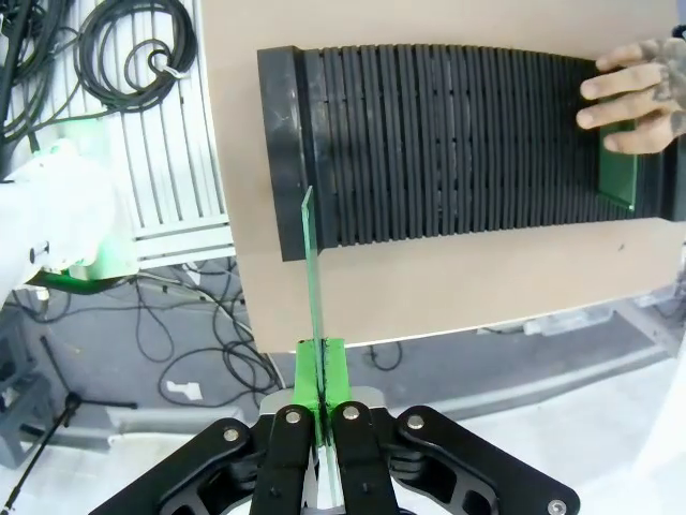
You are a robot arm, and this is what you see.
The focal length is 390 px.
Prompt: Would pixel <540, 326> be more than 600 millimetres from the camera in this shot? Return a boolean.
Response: True

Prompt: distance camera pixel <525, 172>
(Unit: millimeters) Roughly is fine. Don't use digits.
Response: Three hundred forty-two millimetres.

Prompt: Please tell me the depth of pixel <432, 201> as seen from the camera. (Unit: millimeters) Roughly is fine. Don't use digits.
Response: Three hundred forty-six millimetres.

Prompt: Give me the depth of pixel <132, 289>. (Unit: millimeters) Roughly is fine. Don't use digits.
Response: One thousand two hundred ninety millimetres.

